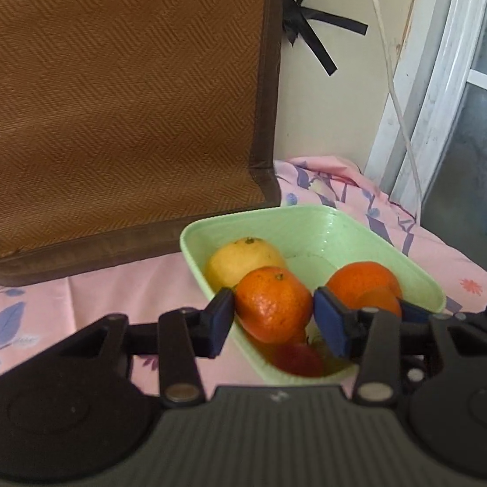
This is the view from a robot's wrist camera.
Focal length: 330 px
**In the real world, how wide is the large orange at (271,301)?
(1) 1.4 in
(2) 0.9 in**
1

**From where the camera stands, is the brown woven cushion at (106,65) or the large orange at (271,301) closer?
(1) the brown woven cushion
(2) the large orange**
2

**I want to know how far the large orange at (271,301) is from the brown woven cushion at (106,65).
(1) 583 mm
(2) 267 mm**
2

